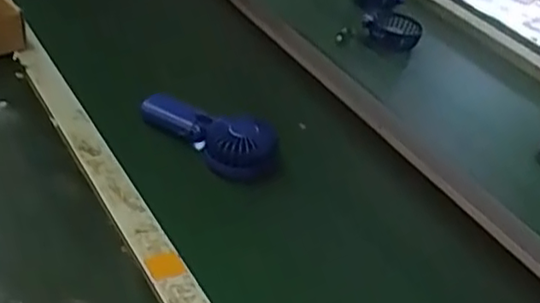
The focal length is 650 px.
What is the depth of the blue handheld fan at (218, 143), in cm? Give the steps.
Endpoints: (140, 112), (279, 149)
True span: about 17.4 cm
Span in pixels = sqrt((279 - 140)^2 + (149 - 112)^2) = 144 px
Depth = focal length * true span / span in pixels = 650 * 17.4 / 144 = 78.5 cm
